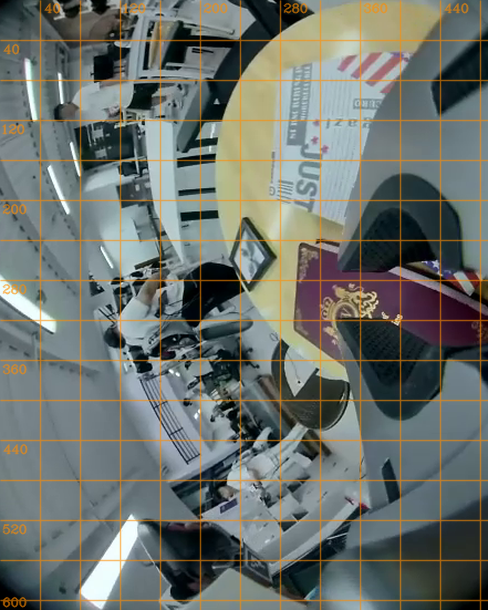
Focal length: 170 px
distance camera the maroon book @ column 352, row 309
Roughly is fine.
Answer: 0.17 m.
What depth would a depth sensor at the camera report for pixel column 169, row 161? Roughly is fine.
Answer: 0.49 m.
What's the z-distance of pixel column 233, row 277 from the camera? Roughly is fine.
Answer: 1.51 m.
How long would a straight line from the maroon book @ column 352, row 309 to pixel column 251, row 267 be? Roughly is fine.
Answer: 0.26 m.
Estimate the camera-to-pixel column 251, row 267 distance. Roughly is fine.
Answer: 0.38 m.
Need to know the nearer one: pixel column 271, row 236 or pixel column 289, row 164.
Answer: Pixel column 289, row 164.
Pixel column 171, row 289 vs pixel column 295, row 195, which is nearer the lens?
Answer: Pixel column 295, row 195.
